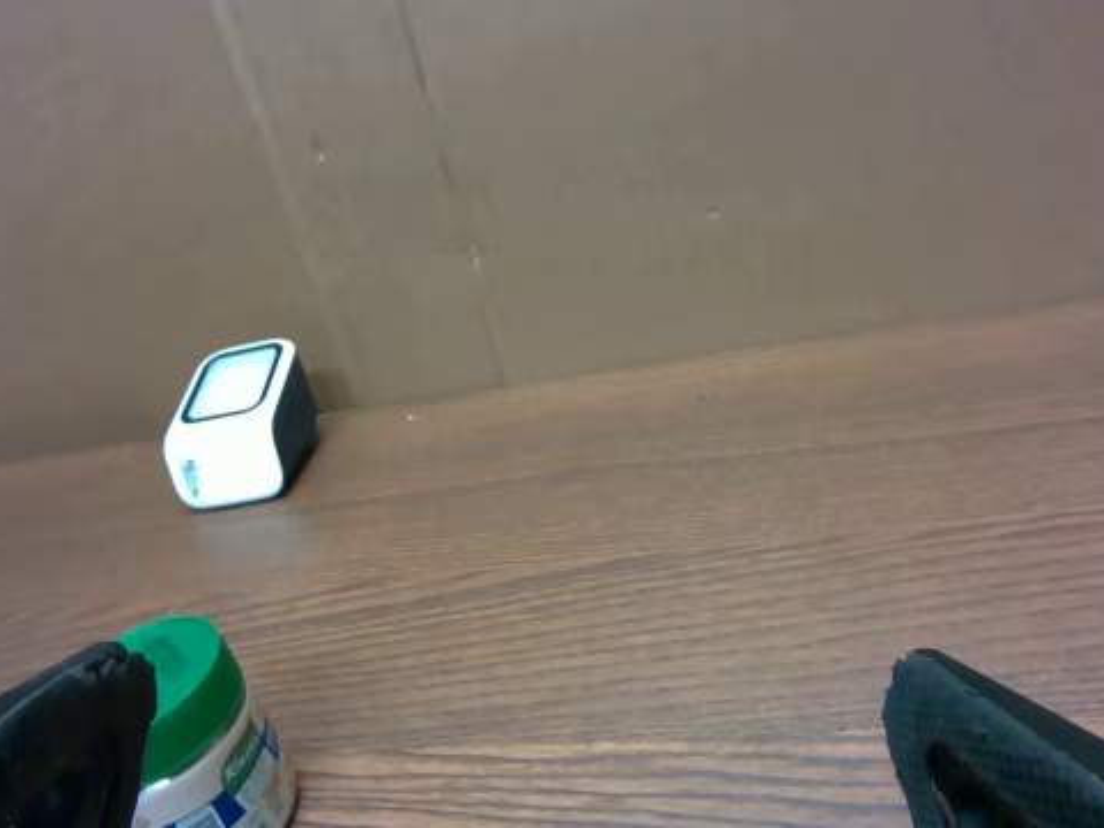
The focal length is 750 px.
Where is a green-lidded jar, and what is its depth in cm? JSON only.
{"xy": [215, 773], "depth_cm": 26.4}
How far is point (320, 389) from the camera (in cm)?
70.0
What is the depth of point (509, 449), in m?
0.55
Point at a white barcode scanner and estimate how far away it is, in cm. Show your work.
Pixel: (242, 433)
Opposite edges: (164, 439), (315, 409)
Span in pixels = √((315 − 164)² + (439 − 409)²) = 154 px
Physical span ≈ 11.8 cm
Depth = focal length × physical span ÷ span in pixels = 750 × 11.8 ÷ 154 = 57.5 cm
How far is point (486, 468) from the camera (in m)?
0.54
